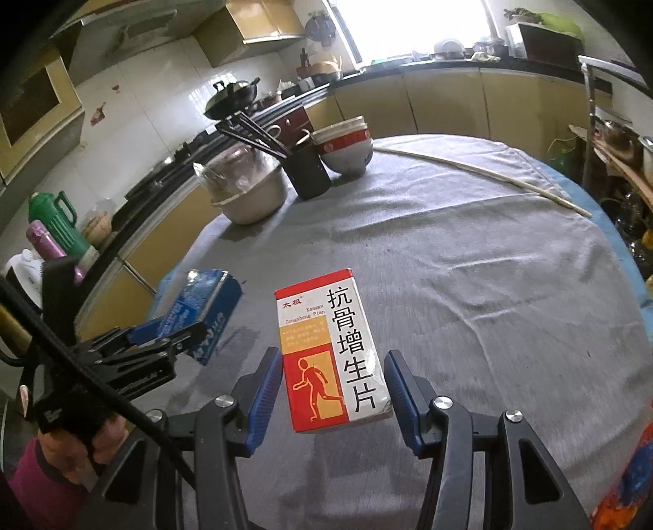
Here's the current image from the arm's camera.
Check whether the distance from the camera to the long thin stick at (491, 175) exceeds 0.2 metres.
yes
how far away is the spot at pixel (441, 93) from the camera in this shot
I'd say 0.930 metres.
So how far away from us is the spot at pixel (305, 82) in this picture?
Roughly 1.282 metres from the viewpoint.
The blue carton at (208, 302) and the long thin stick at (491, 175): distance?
Just about 0.458 metres.
